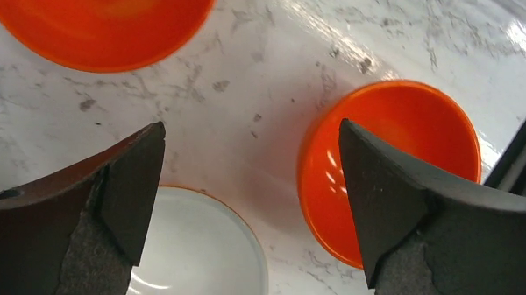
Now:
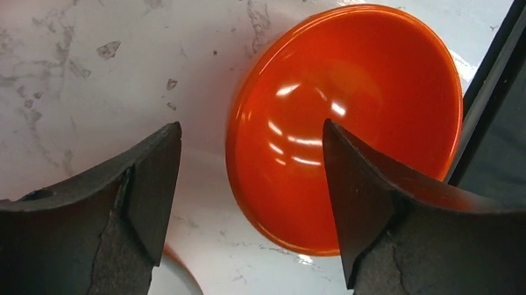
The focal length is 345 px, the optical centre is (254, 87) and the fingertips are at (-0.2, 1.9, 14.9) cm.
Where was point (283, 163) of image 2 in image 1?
[334, 190]
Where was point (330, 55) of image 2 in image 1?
[379, 115]
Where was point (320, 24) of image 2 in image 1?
[373, 90]
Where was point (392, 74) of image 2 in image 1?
[427, 137]
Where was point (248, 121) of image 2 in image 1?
[312, 156]
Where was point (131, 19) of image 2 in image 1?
[240, 67]
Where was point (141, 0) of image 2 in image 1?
[249, 55]
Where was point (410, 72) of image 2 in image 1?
[441, 137]
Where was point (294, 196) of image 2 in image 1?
[341, 219]
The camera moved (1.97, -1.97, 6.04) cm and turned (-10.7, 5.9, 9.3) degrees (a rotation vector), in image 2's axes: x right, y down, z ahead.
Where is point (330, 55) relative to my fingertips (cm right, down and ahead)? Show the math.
In image 1: (379, 115)
Lens distortion: small
Corrected for the turn = (379, 115) rotated by (10.7, -5.9, -9.3) degrees = (339, 33)
Disparity in y = 33 - 55 = -22 px
Pixels from centre = 33 - 87 = -54 px
Depth = (focal length · move down - pixels from centre · move ahead) / disparity = (345 · (-1.97) - (-54) · 6.04) / (-22) = (-679.65 - (-326.16)) / (-22) = -353.49 / (-22) = 16.1 cm
Right of the camera = (x - centre x) · depth / focal length = (330 - 254) · 16.1 / 345 = 3.5 cm
Down from the camera = (y - centre y) · depth / focal length = (55 - 87) · 16.1 / 345 = -1.5 cm
Offset = (right, down, depth) - fingertips = (3.5, -1.5, 16.1) - (-0.2, 1.9, 14.9) = (3.7, -3.4, 1.2) cm
Is that point where the fingertips would close? no
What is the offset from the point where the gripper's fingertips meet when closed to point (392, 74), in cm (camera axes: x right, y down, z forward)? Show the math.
In image 1: (427, 137)
Lens distortion: small
Corrected for the turn = (427, 137) rotated by (10.7, -5.9, -9.3) degrees = (385, 47)
Disparity in y = 47 - 74 = -27 px
Pixels from centre = 47 - 87 = -40 px
Depth = (focal length · move down - pixels from centre · move ahead) / disparity = (345 · (-1.97) - (-40) · 6.04) / (-27) = (-679.65 - (-241.6)) / (-27) = -438.05 / (-27) = 16.2 cm
Right of the camera = (x - centre x) · depth / focal length = (392 - 254) · 16.2 / 345 = 6.5 cm
Down from the camera = (y - centre y) · depth / focal length = (74 - 87) · 16.2 / 345 = -0.6 cm
Offset = (right, down, depth) - fingertips = (6.5, -0.6, 16.2) - (-0.2, 1.9, 14.9) = (6.7, -2.5, 1.3) cm
Is that point where the fingertips would close? no
